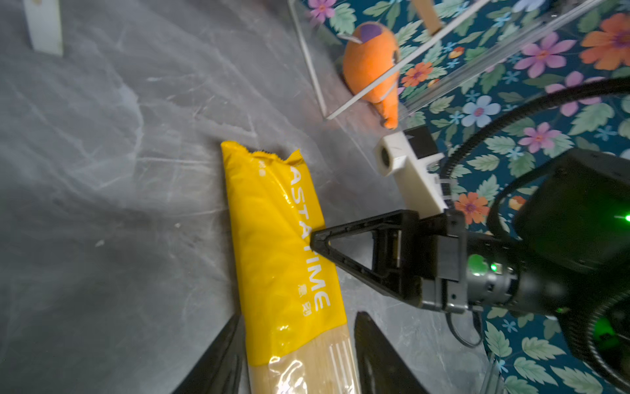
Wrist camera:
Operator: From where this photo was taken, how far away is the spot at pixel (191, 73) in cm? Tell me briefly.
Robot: Depth: 19.3 cm.
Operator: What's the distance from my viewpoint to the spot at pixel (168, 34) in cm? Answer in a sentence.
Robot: I'd say 18.9 cm.
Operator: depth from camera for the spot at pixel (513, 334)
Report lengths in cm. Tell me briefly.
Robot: Roughly 56.2 cm from the viewpoint.
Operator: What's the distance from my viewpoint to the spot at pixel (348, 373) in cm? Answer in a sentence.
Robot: That's 17.0 cm.
